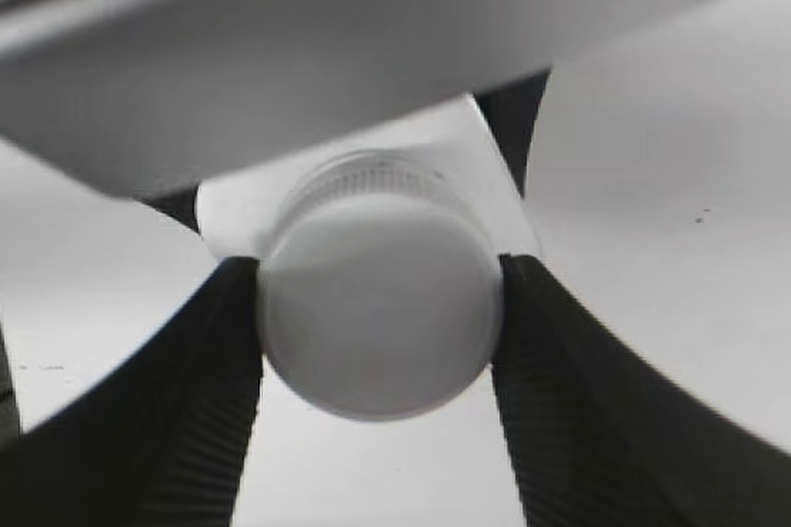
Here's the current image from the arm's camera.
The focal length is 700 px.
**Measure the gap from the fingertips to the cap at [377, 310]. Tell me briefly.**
That's about 0.012 m.

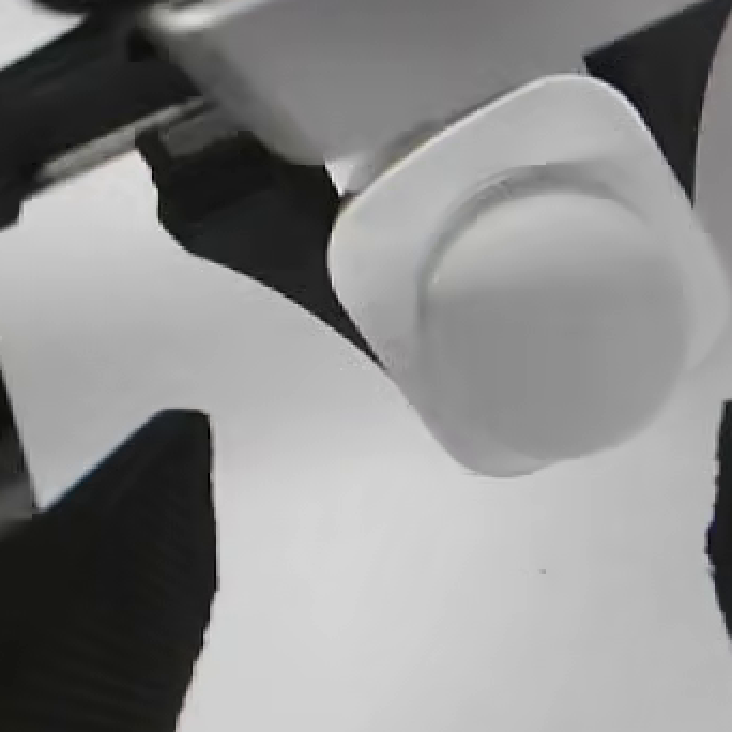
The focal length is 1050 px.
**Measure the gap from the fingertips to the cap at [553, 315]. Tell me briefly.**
That's about 0.038 m.

